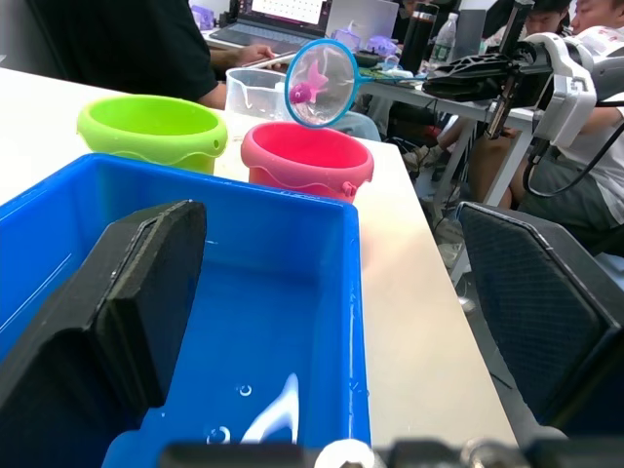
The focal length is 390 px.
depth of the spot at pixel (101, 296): 6 cm
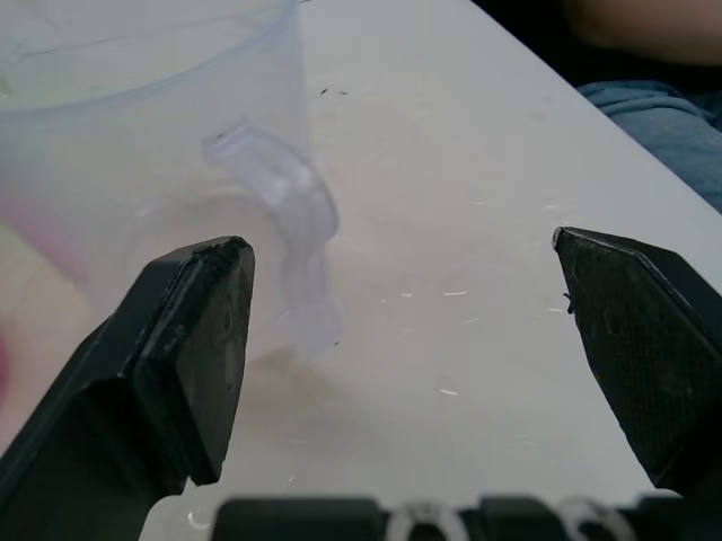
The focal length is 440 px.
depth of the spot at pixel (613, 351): 8 cm
